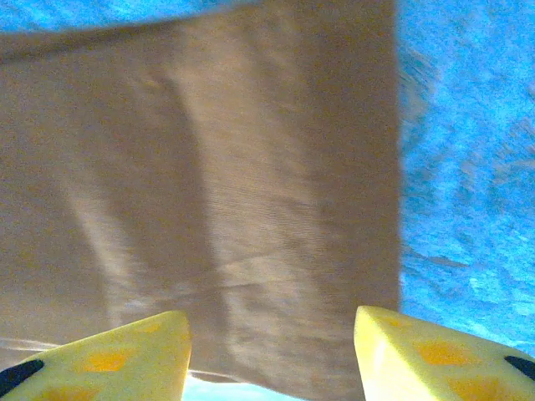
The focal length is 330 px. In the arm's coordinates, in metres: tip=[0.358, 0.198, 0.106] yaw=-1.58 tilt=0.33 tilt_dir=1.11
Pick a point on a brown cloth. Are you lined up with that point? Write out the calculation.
Brown cloth: at (199, 166)
Going straight down, the gripper lands at: (319, 218)
Offset right in the image ≈ -0.068 m
Offset up in the image ≈ 0.025 m
Image right, in the arm's axes = (cos(yaw), sin(yaw)) = (cos(-1.58), sin(-1.58)) = (-0.009, -1.000)
Image up, in the arm's axes = (-sin(yaw), cos(yaw)) = (1.000, -0.009)
Move = offset right * image right + offset up * image up = -0.068 * (-0.009, -1.000) + 0.025 * (1.000, -0.009) = (0.026, 0.068) m
Goal = tip + move = (0.358, 0.198) + (0.026, 0.068) = (0.384, 0.266) m
Distance to move = sqrt(0.026^2 + 0.068^2) = 0.073 m
Lined up (within 0.02 m)? 0.073 >= 0.02, so no
